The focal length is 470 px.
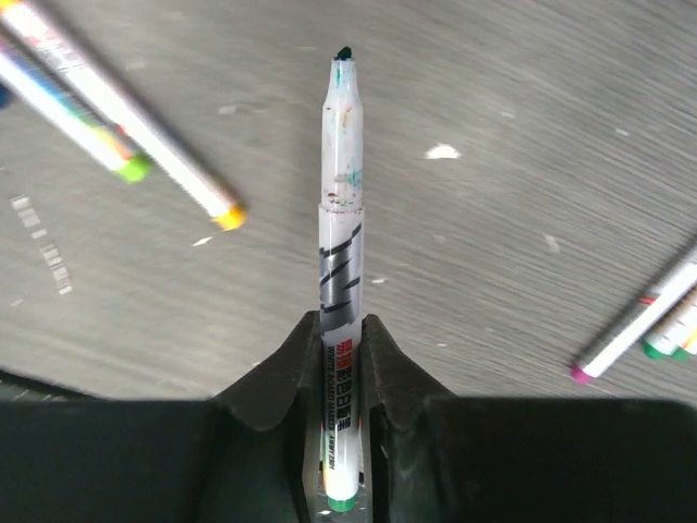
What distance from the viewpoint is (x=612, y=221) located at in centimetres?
19.7

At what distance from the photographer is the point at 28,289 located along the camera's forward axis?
0.22 m

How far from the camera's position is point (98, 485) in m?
0.03

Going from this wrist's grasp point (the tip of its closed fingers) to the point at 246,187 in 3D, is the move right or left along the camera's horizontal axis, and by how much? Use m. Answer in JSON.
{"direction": "left", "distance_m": 0.038}

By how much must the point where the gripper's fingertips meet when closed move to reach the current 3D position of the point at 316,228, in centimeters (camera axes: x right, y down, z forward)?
(-1.1, -3.4, 5.0)

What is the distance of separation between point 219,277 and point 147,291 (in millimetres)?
35

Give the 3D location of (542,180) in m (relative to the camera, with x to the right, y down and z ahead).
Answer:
(0.078, -0.032, 0.189)

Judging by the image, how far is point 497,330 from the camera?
22.7cm

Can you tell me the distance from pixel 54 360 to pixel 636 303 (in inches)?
11.29

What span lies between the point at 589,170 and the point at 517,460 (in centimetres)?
18.3

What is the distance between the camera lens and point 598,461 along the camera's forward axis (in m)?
0.03

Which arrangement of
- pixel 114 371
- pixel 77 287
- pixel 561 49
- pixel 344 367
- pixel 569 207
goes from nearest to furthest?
pixel 344 367
pixel 561 49
pixel 569 207
pixel 77 287
pixel 114 371

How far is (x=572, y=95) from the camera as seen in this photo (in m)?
0.17

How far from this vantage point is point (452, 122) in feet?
0.58

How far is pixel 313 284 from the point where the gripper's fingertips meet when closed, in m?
0.07

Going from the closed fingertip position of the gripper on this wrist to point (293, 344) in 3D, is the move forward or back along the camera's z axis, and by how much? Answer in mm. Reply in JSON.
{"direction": "back", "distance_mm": 36}

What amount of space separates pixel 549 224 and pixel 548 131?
0.04 metres

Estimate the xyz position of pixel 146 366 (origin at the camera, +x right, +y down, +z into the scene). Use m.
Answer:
(-0.103, 0.054, 0.240)

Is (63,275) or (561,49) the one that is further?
(63,275)

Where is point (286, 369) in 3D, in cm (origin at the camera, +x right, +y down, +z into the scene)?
(-1.3, 2.2, 9.6)

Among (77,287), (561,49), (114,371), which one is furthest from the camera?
(114,371)

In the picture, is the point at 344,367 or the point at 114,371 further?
the point at 114,371

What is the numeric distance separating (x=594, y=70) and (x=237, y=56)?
0.13 meters

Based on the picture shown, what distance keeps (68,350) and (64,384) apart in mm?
25

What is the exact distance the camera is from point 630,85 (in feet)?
0.56

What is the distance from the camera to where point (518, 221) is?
19.8 cm

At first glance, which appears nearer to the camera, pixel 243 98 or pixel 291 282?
pixel 243 98
